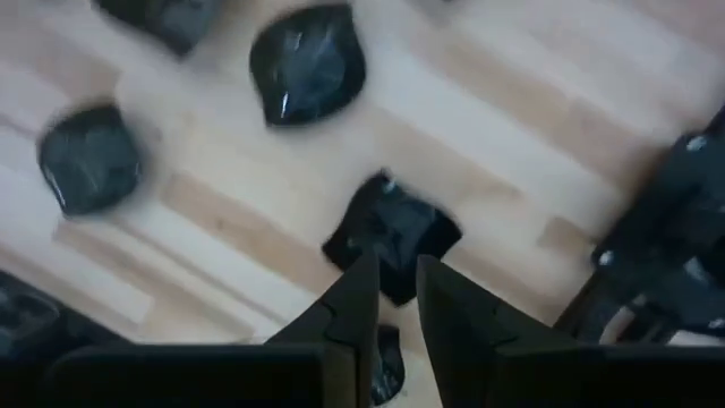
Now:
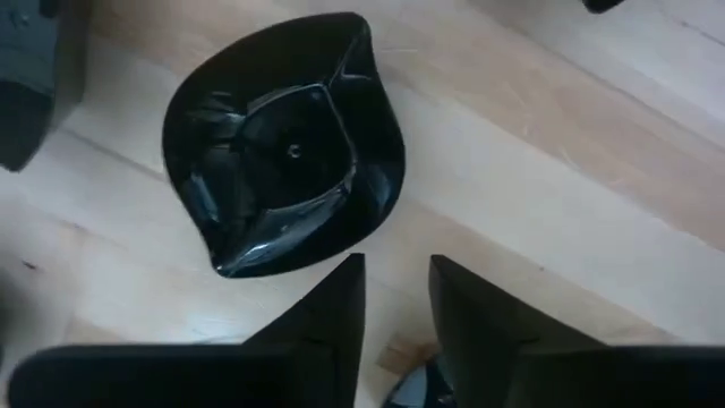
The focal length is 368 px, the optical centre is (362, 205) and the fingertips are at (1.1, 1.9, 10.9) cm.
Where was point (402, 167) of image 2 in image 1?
[363, 77]
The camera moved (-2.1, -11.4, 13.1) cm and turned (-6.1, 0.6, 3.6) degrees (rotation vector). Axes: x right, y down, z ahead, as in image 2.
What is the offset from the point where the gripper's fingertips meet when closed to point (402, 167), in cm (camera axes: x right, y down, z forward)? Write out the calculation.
In image 1: (363, 77)
Lens distortion: small
With the camera's turn undone = (363, 77) rotated by (6.1, -0.6, -3.6) degrees = (349, 32)
Disparity in y = 32 − 167 = -135 px
Pixels from centre = 32 − 205 = -173 px
Depth = (focal length × move down − pixels from centre × move ahead) / disparity = (368 × (-11.4) − (-173) × 13.1) / (-135) = (-4195.2 − (-2266.3)) / (-135) = -1928.9 / (-135) = 14.3 cm
Right of the camera = (x − centre x) × depth / focal length = (402 − 362) × 14.3 / 368 = 1.6 cm
Down from the camera = (y − centre y) × depth / focal length = (167 − 205) × 14.3 / 368 = -1.5 cm
From the fingertips = (right, down, depth) − fingertips = (1.6, -1.5, 14.3) − (1.1, 1.9, 10.9) = (0.5, -3.4, 3.4) cm
Would the fingertips close on that exact spot? no
